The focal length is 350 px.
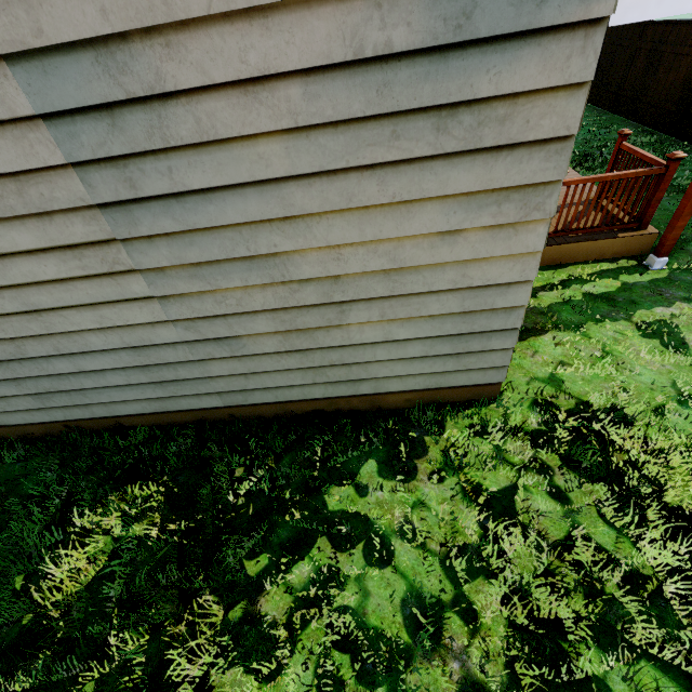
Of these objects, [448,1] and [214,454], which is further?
[214,454]

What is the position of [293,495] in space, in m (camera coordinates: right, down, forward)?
(-0.51, 1.45, 3.35)

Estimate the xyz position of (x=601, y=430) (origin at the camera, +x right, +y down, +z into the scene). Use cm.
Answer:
(250, 83, 338)

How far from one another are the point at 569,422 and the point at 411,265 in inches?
96.4

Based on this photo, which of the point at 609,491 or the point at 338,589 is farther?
the point at 609,491

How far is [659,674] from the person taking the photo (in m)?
2.23

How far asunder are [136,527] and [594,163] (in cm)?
1072

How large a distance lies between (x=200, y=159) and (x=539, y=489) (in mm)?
3699

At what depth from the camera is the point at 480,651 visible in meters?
2.41

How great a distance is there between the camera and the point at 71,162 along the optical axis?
6.89 feet

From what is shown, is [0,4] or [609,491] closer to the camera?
[0,4]

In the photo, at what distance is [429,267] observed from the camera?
2.62m

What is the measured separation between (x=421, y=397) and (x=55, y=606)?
12.5 feet

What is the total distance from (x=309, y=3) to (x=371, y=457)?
3.37 metres

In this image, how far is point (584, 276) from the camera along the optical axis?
5.05 m

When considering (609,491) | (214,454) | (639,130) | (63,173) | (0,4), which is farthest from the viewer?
(639,130)

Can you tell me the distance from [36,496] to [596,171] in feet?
36.1

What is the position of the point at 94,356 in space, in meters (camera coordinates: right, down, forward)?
(-2.38, 0.10, 3.27)

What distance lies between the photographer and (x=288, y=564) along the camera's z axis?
2953mm

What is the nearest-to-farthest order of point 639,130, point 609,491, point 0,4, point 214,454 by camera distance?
point 0,4 < point 609,491 < point 214,454 < point 639,130

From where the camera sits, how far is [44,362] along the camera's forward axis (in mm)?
3328

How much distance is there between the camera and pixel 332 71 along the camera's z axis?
1.80 m

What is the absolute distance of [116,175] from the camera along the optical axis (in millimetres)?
2146
